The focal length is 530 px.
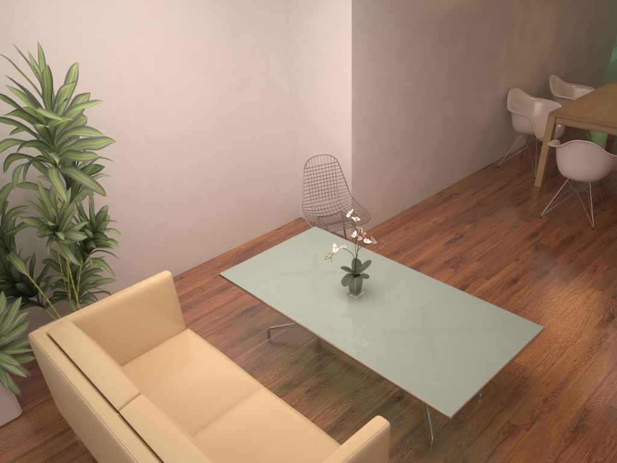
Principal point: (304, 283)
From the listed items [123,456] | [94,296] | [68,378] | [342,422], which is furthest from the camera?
[94,296]

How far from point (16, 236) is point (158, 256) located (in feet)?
3.77

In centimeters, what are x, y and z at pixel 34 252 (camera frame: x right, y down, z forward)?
(-177, -20, 349)

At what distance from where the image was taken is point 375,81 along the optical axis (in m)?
4.52

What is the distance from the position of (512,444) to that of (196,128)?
10.7 feet

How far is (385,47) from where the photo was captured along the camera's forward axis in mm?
4453

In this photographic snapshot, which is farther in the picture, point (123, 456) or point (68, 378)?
point (68, 378)

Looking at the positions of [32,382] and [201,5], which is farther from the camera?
[201,5]

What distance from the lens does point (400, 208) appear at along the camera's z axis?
5.53 meters

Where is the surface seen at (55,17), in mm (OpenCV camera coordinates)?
(-1555, -1655, 3317)

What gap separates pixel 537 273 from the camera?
14.7 ft

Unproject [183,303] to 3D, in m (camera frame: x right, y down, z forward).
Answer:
(-1.00, 0.17, 4.37)

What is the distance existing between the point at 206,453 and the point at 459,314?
176cm

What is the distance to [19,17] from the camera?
3184mm

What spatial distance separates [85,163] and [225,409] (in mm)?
1917

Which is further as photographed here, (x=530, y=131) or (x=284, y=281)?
(x=530, y=131)

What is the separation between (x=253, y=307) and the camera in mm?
4281

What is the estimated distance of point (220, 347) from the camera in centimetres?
388

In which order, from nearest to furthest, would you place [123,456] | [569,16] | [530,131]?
[123,456] < [530,131] < [569,16]

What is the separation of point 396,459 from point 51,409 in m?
2.21

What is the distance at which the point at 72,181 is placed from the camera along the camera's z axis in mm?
3346

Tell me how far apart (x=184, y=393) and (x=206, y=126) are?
7.81 feet

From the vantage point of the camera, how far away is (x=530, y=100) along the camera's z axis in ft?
20.5
